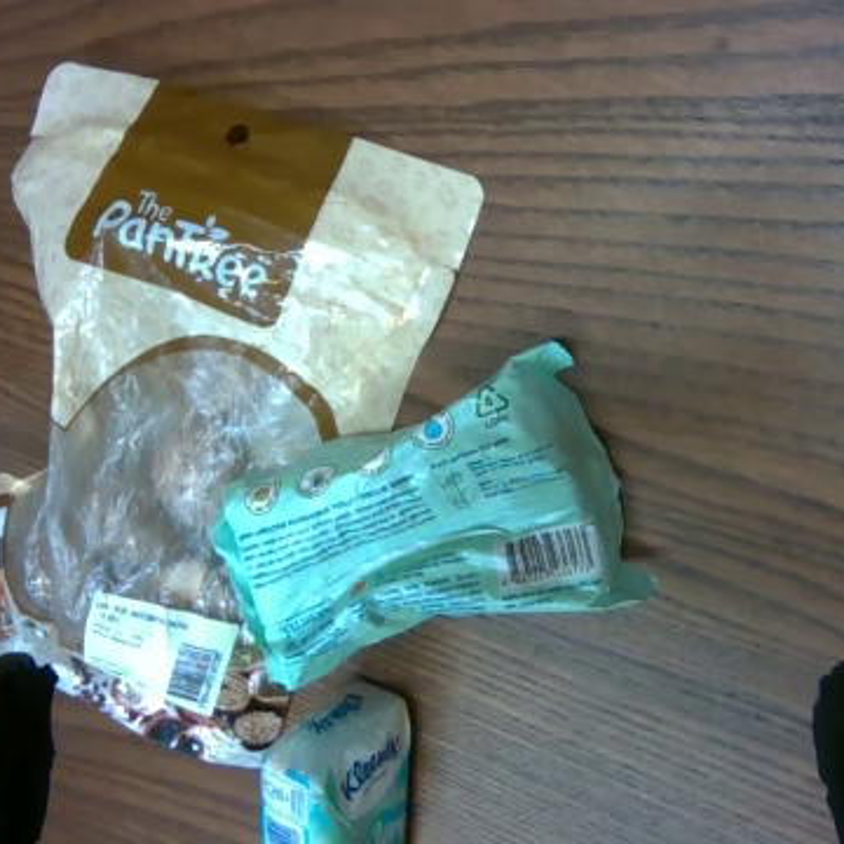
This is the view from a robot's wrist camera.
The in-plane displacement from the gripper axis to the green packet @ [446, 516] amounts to 0.2 cm to the left and 4.5 cm down.
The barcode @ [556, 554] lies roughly 12.1 cm from the fingertips.
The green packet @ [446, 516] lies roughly 12.3 cm from the fingertips.
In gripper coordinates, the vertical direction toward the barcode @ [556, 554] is down.
